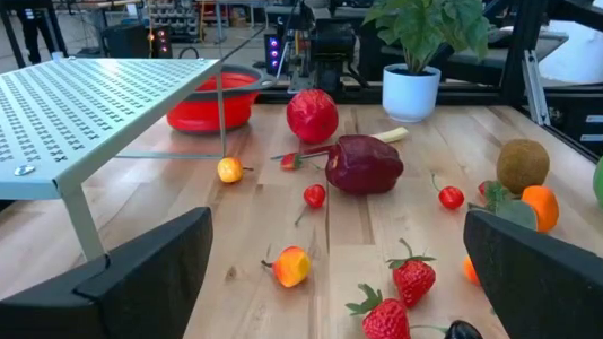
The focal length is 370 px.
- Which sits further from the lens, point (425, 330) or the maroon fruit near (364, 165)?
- The maroon fruit near (364, 165)
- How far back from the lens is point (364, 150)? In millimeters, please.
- Around 421mm
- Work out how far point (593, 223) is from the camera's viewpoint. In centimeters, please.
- Around 38cm
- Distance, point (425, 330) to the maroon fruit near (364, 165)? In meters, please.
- Around 0.19m
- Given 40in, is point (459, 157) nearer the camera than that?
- Yep
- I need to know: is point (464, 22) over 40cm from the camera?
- Yep
